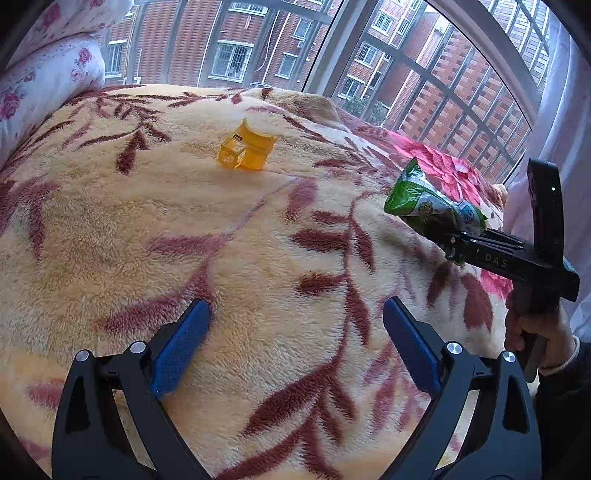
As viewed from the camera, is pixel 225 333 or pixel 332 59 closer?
pixel 225 333

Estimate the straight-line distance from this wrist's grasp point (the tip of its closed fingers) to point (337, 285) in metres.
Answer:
0.04

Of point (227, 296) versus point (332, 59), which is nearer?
point (227, 296)

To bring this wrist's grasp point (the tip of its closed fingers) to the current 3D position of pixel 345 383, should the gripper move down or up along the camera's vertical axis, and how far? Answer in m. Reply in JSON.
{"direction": "down", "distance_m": 0.050}

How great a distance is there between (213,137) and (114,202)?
0.14 metres

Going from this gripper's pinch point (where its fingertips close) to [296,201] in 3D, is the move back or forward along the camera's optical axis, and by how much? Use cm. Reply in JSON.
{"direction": "forward", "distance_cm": 5.6}

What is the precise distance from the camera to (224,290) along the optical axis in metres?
0.12

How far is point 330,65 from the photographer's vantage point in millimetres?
342

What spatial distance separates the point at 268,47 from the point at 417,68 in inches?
15.76

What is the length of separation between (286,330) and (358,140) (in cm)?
35.5

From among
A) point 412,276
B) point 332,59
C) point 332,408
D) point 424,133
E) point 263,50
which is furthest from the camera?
point 424,133

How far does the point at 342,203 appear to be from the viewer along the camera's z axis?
0.702 ft

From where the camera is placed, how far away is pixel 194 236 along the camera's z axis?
12.9 centimetres

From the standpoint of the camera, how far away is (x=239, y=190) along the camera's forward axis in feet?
0.56

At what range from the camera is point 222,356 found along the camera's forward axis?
3.88 inches

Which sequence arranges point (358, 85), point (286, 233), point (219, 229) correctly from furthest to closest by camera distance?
point (358, 85), point (286, 233), point (219, 229)

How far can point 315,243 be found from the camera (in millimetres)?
166

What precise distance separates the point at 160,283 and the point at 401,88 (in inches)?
26.97

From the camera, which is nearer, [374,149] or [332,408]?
[332,408]

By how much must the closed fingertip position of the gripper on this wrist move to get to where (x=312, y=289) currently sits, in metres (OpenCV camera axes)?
(0.010, -0.003, 0.011)

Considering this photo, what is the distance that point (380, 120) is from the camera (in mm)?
556

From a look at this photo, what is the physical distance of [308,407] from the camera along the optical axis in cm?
9.6

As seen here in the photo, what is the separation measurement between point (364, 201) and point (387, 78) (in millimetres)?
479

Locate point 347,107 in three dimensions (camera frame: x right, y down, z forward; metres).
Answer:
(0.133, -0.355, 0.525)

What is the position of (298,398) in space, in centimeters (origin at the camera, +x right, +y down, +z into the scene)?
(0.1, 8.3, 9.9)

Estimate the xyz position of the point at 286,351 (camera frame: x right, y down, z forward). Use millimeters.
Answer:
(-6, 60, 112)

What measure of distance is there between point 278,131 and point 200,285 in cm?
23.1
